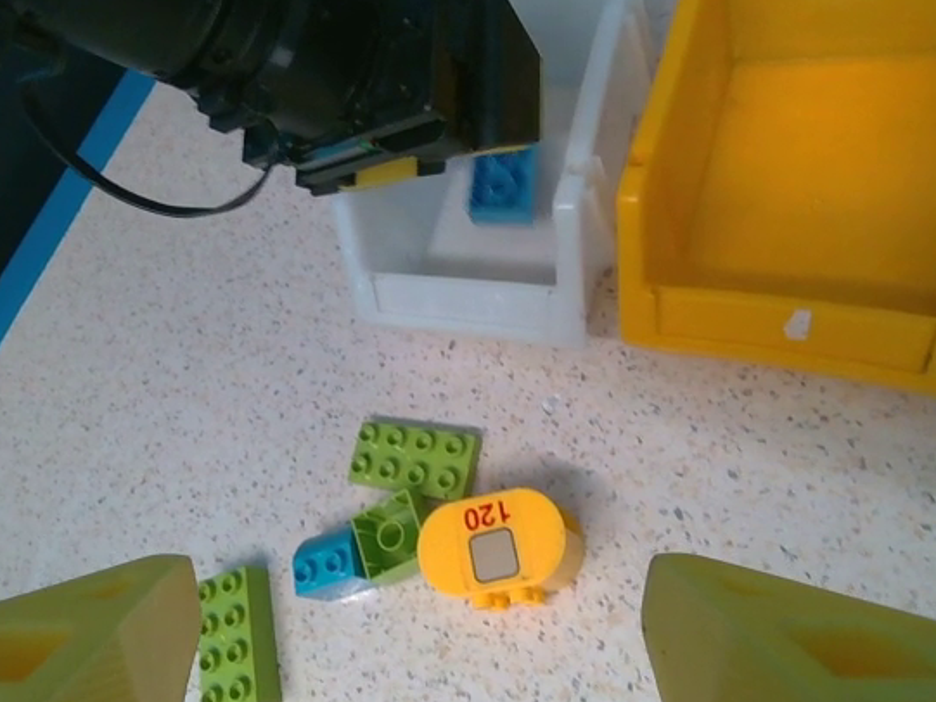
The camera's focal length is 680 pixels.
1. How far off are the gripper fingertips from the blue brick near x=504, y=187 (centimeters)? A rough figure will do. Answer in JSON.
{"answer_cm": 29}
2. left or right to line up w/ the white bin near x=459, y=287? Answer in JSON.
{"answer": "right"}
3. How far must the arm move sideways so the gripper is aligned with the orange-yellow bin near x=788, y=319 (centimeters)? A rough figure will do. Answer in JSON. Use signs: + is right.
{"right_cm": 14}
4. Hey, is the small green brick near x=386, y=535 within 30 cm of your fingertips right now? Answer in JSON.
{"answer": true}
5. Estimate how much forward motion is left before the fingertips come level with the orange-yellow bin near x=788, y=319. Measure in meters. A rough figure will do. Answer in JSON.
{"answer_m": 0.15}
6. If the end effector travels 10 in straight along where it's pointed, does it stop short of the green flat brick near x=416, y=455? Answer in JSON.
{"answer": false}
